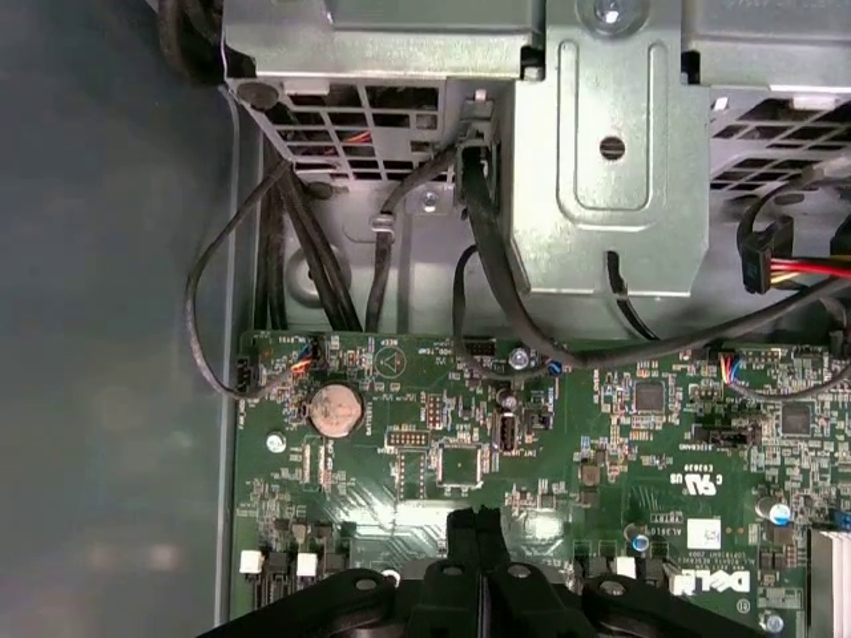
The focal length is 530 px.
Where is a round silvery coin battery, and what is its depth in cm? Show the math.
Position in the image: (335, 410)
Edges: (316, 429), (355, 390)
Size in the image = √((355 − 316)² + (429 − 390)²) = 55 px
Actual size ≈ 2.1 cm
Distance from the camera = focal length × actual size ÷ size in the image = 530 × 2.1 ÷ 55 = 20.2 cm
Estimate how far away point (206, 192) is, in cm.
18.1
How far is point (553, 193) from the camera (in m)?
0.13
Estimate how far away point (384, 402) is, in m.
0.21
